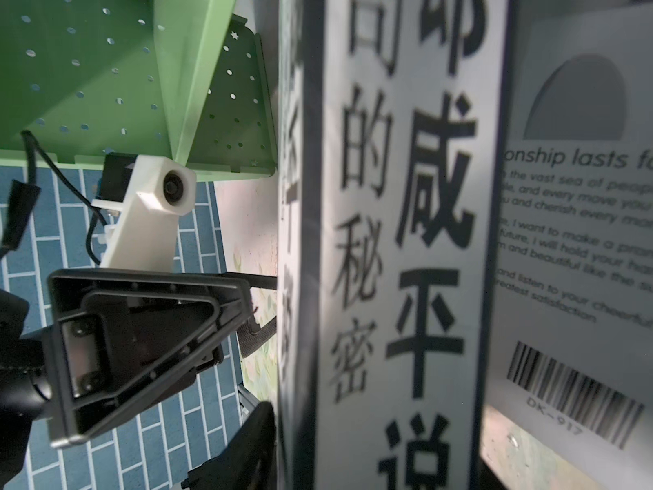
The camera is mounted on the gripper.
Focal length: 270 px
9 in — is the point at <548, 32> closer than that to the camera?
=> Yes.
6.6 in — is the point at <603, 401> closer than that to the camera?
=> Yes.
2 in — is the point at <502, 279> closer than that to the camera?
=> No.
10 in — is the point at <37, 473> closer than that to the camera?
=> No.
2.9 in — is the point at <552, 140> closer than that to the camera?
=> No.
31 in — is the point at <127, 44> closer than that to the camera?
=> Yes.
